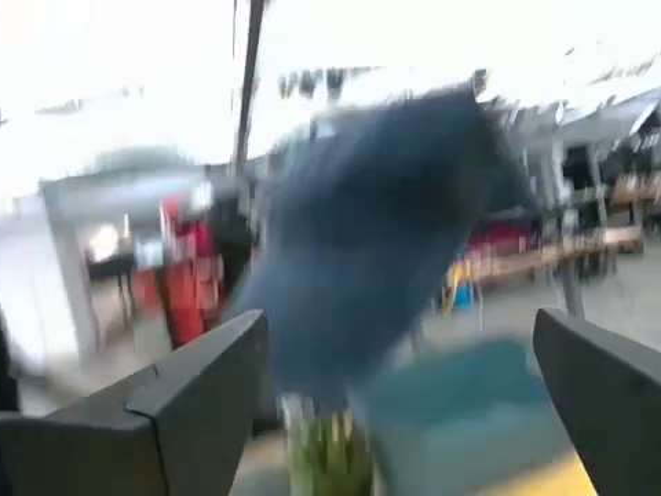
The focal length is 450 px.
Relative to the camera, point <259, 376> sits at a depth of 0.10 m.
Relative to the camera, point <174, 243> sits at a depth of 3.13 m.
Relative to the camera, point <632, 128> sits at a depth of 5.12 m.
